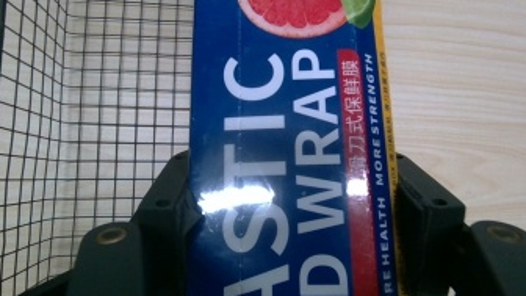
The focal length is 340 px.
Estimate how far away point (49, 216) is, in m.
0.232
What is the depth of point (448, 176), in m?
0.272
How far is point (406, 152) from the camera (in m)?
0.270
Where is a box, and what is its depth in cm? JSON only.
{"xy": [293, 260], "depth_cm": 7.6}
